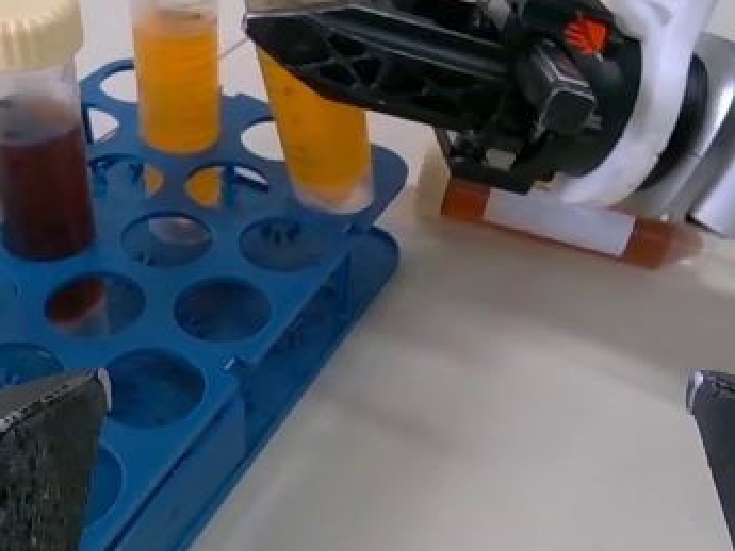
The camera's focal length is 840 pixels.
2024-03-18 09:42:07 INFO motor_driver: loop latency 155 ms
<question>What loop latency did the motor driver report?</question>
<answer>The motor driver reported a loop latency of 155 ms.</answer>
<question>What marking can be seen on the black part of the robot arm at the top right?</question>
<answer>It has a small red-orange marking on it.</answer>
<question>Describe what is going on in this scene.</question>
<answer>A black and white robot arm reaches in from the top right, with its gripper at a tube of orange liquid by a blue rack. Other tubes with orange and dark red contents stand at the rack, and a reddish-brown tube with a white label lies on the pale table. The dark fingers of another gripper show at the lower left and right edges.</answer>
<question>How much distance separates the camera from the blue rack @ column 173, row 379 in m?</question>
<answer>0.229</answer>
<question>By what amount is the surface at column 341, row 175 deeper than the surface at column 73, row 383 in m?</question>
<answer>0.183</answer>
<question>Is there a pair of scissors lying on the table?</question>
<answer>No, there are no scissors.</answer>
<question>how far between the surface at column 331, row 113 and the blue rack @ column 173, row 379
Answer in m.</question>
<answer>0.092</answer>
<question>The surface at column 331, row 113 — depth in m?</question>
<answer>0.257</answer>
